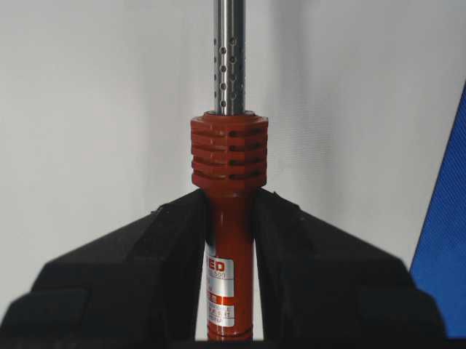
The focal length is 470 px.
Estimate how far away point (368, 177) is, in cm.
22.7
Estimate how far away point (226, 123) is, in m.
0.14
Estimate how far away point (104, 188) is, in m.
0.21
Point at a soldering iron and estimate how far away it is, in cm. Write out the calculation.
Pixel: (228, 240)
Endpoints: (192, 170), (266, 170)
Apparent size = 266 - 192 = 74 px
True size ~ 2.4 cm
Distance = focal length * true size / apparent size = 470 * 2.4 / 74 = 15.2 cm
